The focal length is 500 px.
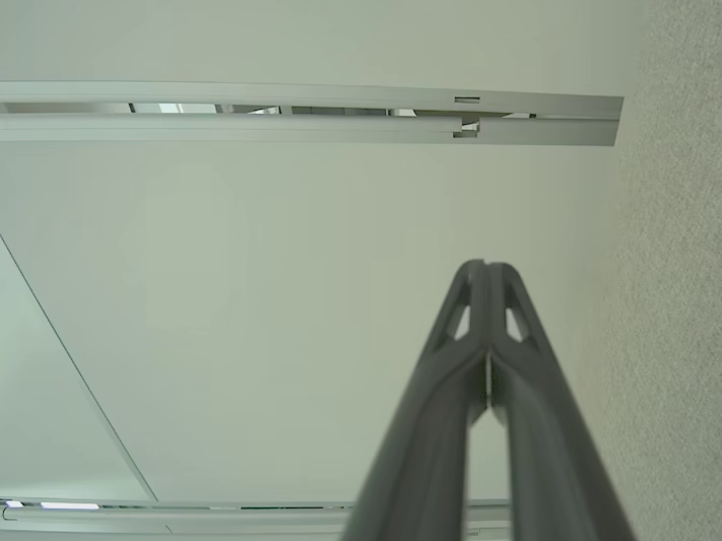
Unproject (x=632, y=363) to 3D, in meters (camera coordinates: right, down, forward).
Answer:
(0.199, 0.071, 0.344)

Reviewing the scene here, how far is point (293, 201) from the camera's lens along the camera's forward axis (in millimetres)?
545

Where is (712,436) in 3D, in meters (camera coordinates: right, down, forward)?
(0.176, 0.086, 0.227)

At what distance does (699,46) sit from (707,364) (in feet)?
0.562

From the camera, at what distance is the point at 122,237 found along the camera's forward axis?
0.616m

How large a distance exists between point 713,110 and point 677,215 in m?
0.067

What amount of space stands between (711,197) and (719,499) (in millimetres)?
152

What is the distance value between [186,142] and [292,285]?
0.614 feet

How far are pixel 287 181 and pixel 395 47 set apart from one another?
0.176 meters

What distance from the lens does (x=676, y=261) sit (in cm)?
26.3

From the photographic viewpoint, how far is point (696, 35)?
9.22 inches

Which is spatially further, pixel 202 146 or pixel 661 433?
pixel 202 146

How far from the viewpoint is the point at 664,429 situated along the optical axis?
0.941 feet

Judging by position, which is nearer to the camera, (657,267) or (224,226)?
(657,267)

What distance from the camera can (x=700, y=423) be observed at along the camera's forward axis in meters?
0.240

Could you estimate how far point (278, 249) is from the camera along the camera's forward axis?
22.66 inches

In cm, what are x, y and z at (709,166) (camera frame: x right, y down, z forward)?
(17.6, -5.2, 22.3)

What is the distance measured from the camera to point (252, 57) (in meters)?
0.471

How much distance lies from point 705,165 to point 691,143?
0.023 metres

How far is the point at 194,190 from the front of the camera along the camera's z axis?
55.9cm
